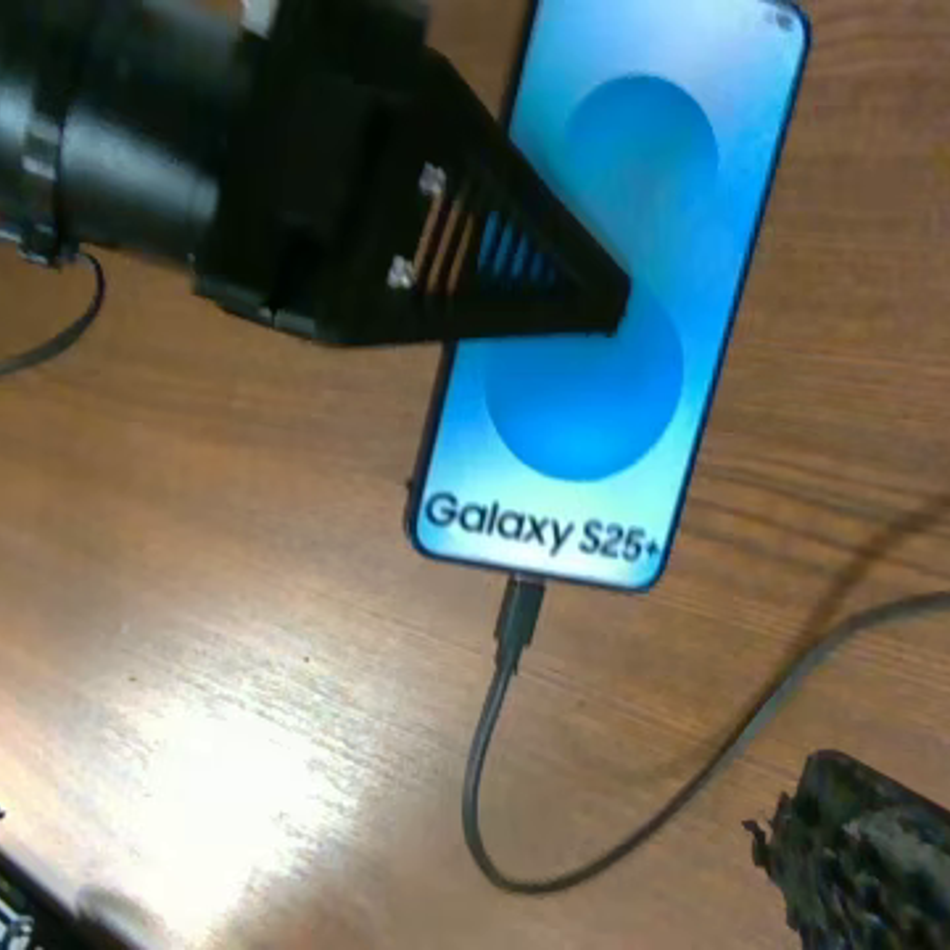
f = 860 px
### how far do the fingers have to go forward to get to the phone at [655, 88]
Estimated 6.3 inches.

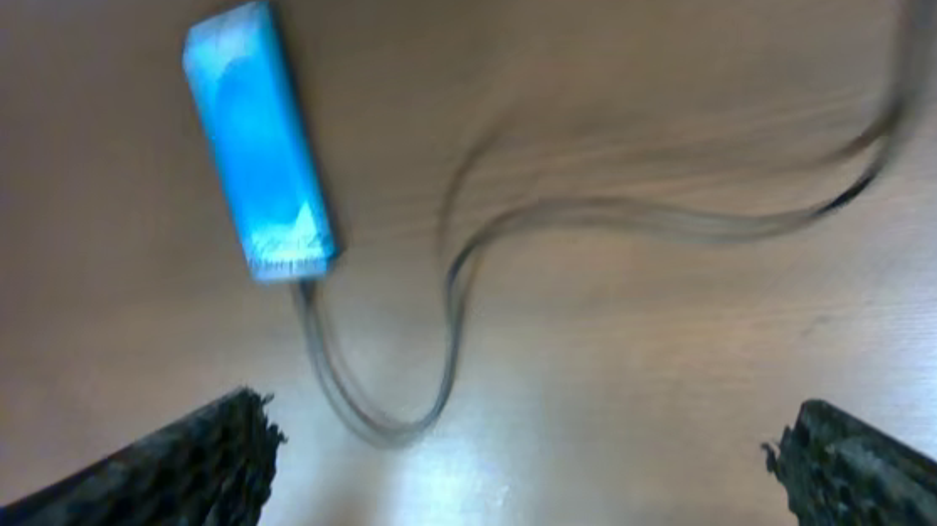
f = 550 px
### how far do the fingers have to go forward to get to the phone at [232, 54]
Estimated 10.5 inches.

